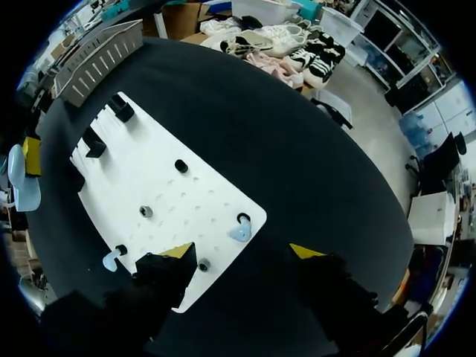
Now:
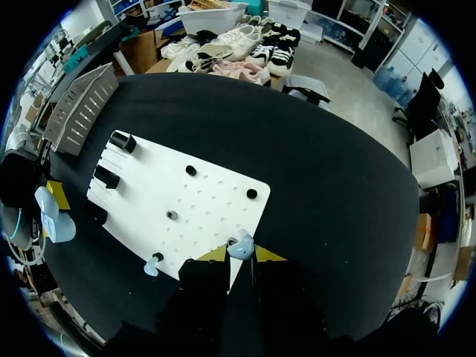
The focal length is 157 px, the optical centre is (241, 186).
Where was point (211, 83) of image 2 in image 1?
[240, 70]
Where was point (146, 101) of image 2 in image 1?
[162, 68]
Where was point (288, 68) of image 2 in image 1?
[323, 81]
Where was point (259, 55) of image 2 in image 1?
[298, 58]
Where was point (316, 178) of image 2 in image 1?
[321, 217]
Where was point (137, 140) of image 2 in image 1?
[137, 111]
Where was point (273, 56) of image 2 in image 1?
[312, 64]
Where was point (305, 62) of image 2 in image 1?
[339, 81]
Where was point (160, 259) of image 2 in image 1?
[123, 253]
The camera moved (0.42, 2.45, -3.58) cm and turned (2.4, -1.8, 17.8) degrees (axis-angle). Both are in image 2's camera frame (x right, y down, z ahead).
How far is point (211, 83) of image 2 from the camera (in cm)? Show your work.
Match in image 1: (240, 70)
Lens distortion: too large to triangulate
Estimated depth ≈ 23.7 cm
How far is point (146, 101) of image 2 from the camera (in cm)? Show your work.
Match in image 1: (162, 68)
Lens distortion: too large to triangulate
Estimated depth ≈ 23.3 cm
